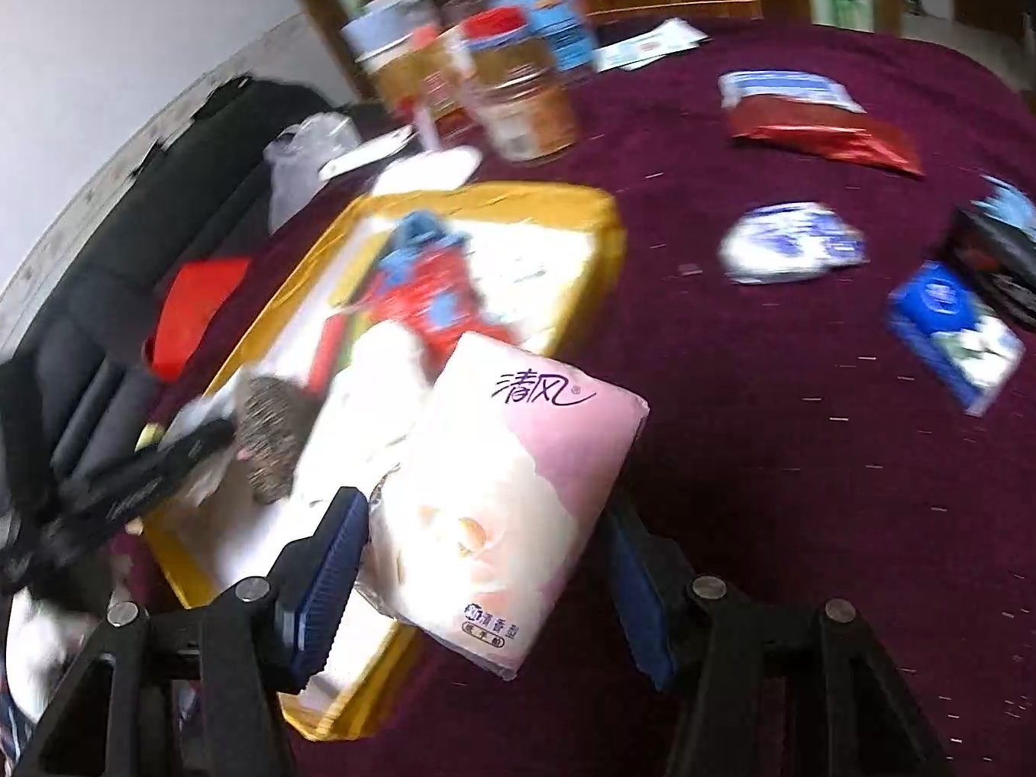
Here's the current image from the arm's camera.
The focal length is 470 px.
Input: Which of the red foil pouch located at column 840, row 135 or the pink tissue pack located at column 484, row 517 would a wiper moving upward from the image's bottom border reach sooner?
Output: The pink tissue pack.
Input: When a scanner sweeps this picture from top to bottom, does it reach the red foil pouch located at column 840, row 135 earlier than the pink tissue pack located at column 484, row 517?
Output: Yes.
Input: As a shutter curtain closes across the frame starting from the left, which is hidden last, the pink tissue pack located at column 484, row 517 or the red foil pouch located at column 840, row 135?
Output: The red foil pouch.
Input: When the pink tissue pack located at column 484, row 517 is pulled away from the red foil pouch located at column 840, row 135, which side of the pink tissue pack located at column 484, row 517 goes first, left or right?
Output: Left.
